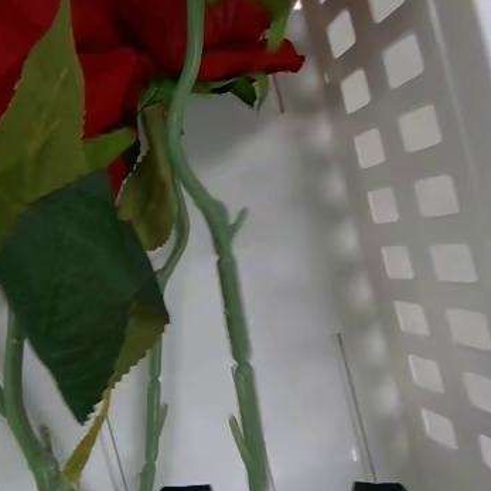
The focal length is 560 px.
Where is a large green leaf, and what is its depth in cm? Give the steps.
Pixel: (85, 290)
Endpoints: (37, 201), (128, 369)
Apparent span = √((128 − 37)² + (369 − 201)²) = 191 px
Real span ≈ 3.9 cm
Distance from the camera = focal length × real span ÷ apparent span = 560 × 3.9 ÷ 191 = 11.4 cm
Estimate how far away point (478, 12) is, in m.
0.162
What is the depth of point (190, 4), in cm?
16.7
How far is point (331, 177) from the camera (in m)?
0.256
